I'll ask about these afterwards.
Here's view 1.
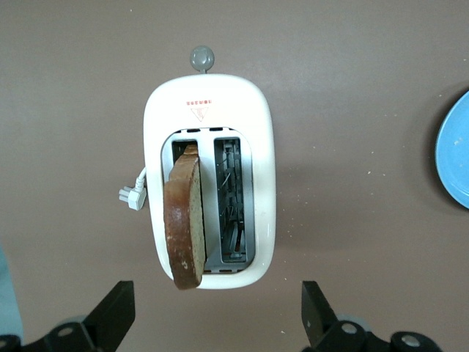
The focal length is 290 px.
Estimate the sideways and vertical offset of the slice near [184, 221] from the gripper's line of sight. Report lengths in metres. 0.029 m to the left, 0.027 m up
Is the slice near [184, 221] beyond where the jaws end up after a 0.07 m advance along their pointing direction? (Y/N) N
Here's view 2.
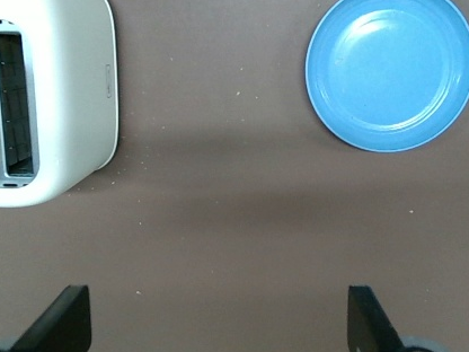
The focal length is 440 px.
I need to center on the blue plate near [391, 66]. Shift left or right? right
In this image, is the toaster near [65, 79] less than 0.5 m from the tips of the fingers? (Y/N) Y
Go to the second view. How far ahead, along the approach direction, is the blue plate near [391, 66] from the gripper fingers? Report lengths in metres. 0.371 m
